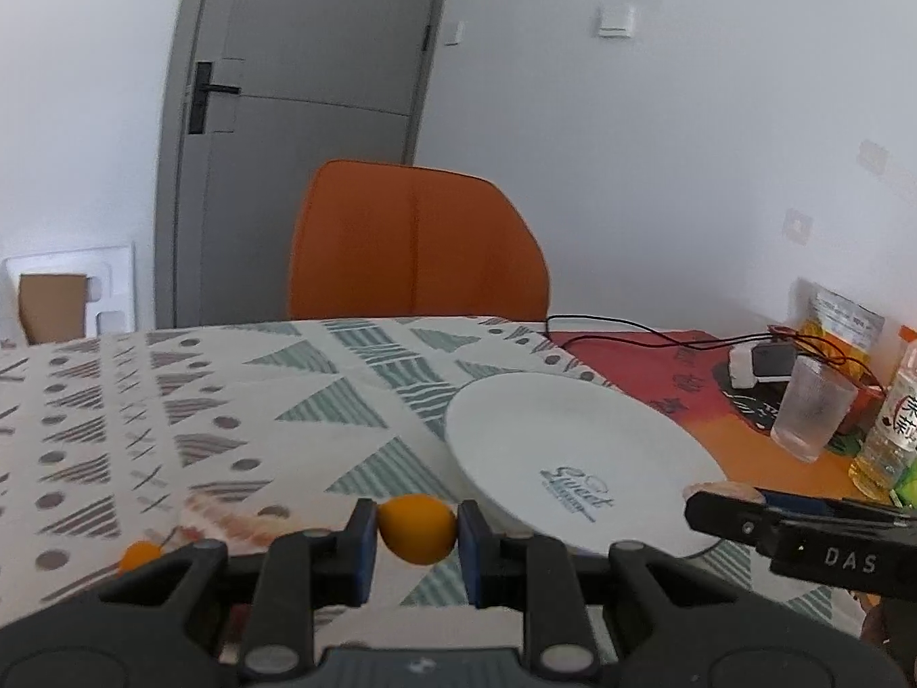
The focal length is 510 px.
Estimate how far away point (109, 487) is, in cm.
24.4
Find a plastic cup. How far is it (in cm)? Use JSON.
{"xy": [818, 397], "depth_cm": 41.6}
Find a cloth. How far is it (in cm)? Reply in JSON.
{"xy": [28, 464], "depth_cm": 24.2}
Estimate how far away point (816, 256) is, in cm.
62.8
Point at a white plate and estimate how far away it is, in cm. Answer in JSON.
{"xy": [581, 464], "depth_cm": 35.3}
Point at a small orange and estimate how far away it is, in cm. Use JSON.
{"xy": [416, 525], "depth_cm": 13.7}
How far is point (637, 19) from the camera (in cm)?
82.0
